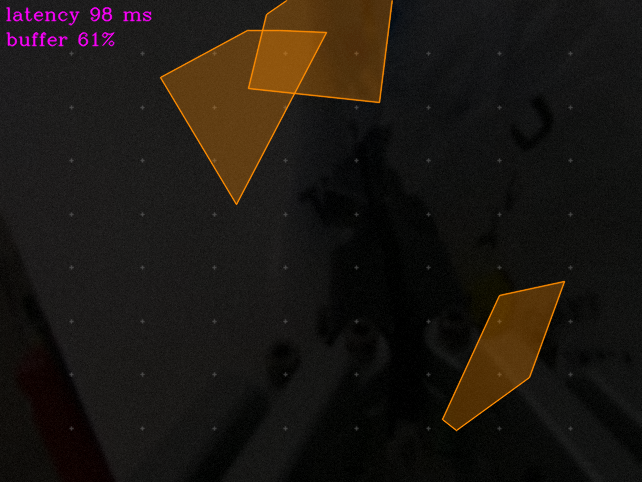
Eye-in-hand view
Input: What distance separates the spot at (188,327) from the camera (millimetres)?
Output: 615 mm.
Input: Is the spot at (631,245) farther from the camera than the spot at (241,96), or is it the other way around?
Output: The spot at (241,96).
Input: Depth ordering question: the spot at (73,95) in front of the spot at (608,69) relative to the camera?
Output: No.
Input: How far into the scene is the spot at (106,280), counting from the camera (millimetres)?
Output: 681 mm.
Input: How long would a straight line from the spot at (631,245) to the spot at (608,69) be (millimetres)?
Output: 106 mm.
